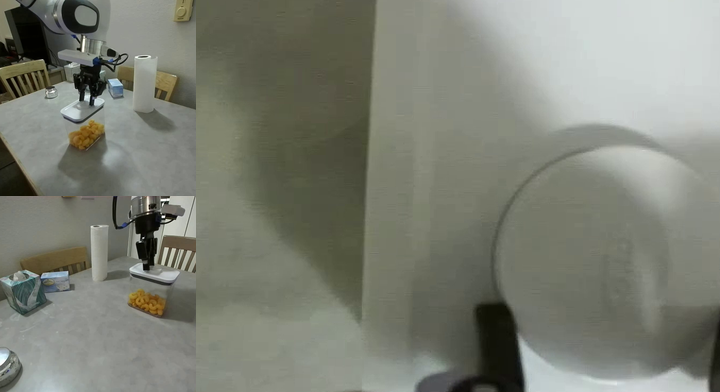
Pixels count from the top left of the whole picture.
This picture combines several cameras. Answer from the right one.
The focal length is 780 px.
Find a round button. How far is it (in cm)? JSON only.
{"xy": [593, 243], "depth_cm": 16.2}
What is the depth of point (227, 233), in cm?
32.3
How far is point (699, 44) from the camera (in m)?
0.166
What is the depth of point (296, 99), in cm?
31.9
